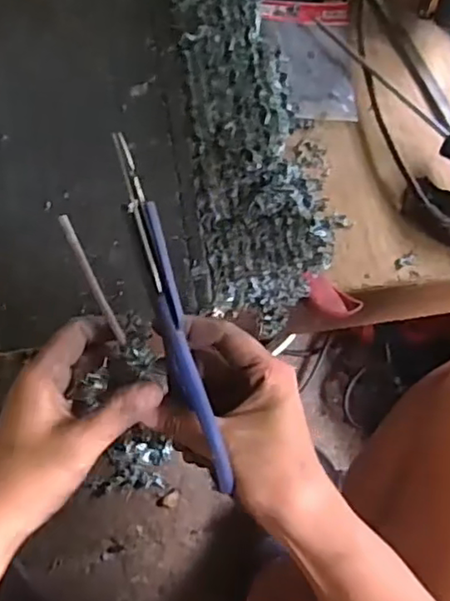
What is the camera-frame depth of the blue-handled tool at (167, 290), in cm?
32.3
